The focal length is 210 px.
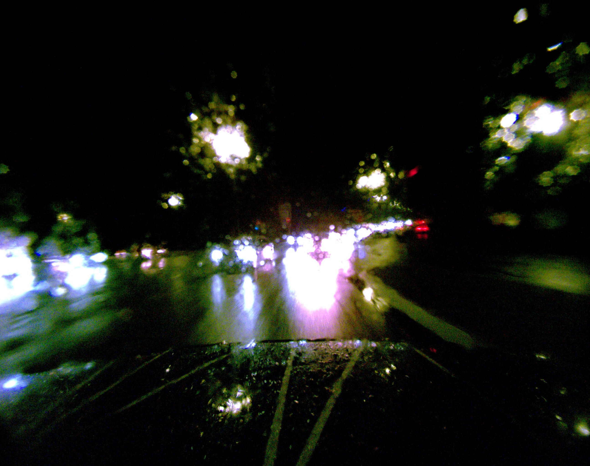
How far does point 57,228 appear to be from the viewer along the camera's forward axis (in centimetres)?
5600

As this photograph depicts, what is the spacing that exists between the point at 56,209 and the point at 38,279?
68.1m

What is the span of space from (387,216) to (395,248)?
862 inches

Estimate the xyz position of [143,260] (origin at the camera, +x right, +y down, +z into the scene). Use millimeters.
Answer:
(-13632, 2218, 18526)

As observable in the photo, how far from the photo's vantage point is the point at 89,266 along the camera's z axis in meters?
15.7

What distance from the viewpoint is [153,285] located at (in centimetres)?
749

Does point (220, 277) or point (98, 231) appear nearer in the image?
point (220, 277)

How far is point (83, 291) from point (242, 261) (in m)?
5.36

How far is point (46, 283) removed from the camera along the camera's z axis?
9175 mm

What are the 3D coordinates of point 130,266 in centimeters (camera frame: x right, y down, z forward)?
(-1163, 217, 1458)

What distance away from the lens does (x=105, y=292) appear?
21.8 ft

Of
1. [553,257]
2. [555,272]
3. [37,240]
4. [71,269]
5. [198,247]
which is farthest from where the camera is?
[37,240]

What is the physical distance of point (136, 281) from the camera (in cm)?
828

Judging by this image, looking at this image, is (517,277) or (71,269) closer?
(517,277)

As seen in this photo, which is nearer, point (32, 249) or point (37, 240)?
point (37, 240)

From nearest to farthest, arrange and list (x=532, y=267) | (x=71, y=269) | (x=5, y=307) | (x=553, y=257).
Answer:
1. (x=5, y=307)
2. (x=532, y=267)
3. (x=553, y=257)
4. (x=71, y=269)

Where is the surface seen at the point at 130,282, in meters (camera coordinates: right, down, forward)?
(-6.56, 1.86, 8.19)

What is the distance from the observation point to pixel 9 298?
6.59m

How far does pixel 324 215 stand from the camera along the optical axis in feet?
230

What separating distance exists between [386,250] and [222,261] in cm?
1192

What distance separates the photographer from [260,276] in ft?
27.1

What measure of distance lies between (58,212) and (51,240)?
428 inches

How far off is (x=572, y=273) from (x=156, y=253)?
2462 centimetres
